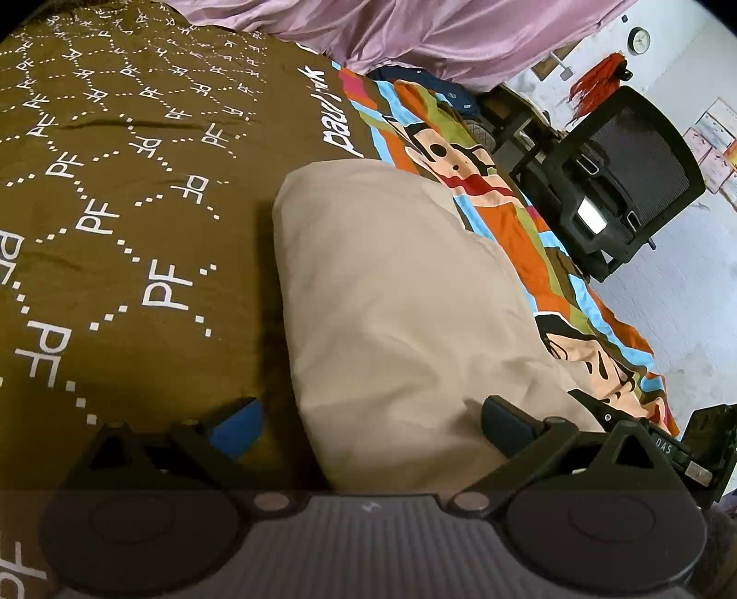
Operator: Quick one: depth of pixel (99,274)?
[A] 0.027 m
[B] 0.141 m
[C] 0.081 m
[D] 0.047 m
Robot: B
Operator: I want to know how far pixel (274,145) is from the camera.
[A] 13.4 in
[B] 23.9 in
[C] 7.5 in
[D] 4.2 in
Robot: A
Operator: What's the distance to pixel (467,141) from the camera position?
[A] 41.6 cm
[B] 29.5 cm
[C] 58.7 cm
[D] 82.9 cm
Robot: D
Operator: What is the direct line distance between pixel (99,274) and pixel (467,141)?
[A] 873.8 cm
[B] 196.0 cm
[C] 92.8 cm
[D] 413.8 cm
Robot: C
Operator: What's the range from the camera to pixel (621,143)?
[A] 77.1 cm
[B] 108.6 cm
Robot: A
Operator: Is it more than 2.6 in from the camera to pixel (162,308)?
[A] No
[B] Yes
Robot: B
